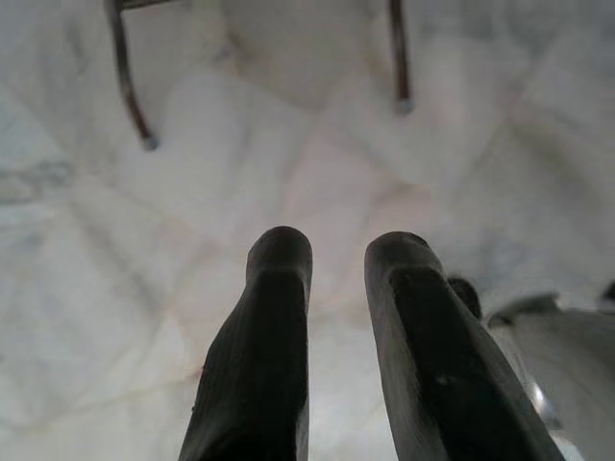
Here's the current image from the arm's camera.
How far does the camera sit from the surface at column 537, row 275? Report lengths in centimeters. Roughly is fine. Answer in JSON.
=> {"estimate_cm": 59}
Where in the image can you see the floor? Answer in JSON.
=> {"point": [116, 289]}
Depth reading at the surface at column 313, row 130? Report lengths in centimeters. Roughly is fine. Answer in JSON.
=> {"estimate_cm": 66}
